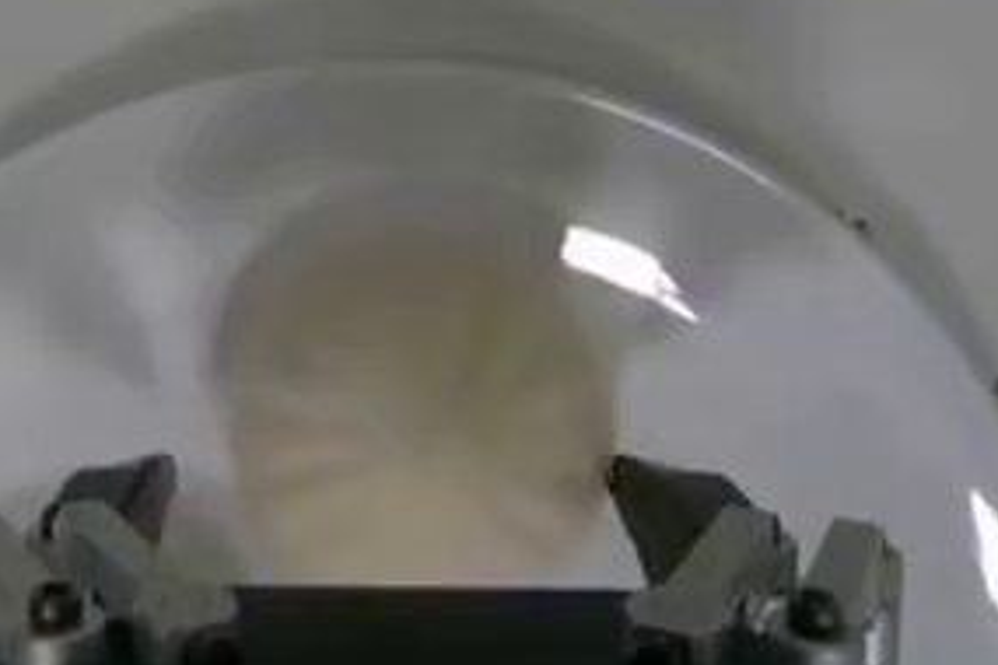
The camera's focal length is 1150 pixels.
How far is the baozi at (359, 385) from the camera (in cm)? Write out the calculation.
Actual size ≈ 8.8 cm
Edge pixels: (215, 385), (614, 385)
Size in pixels = 614 - 215 = 399 px
Depth = focal length * actual size / size in pixels = 1150 * 8.8 / 399 = 25.4 cm
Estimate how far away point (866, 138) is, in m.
0.270
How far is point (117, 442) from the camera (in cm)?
24.1
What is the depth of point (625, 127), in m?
0.245
